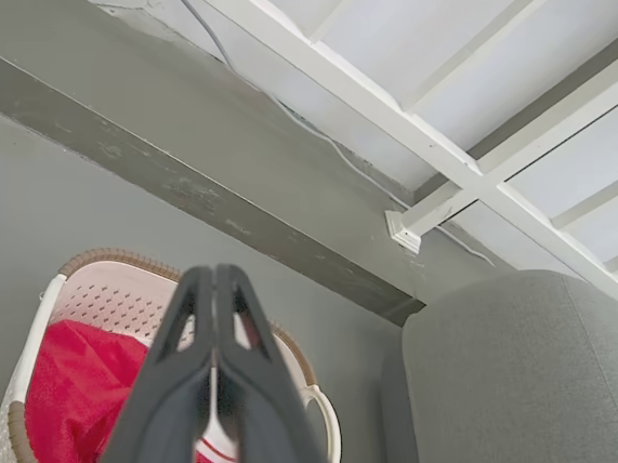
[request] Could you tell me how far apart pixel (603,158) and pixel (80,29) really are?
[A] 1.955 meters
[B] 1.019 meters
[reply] [B] 1.019 meters
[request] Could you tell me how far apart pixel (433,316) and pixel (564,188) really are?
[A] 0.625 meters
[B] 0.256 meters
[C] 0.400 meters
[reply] [A] 0.625 meters
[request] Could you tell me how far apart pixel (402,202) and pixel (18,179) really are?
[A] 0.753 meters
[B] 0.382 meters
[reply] [A] 0.753 meters
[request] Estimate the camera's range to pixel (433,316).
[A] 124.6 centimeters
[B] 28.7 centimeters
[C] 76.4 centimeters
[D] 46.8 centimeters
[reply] [C] 76.4 centimeters
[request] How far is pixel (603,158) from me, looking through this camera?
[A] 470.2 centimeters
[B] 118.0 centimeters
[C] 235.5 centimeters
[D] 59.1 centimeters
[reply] [B] 118.0 centimeters
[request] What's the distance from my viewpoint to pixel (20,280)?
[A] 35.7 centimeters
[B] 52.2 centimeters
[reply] [B] 52.2 centimeters
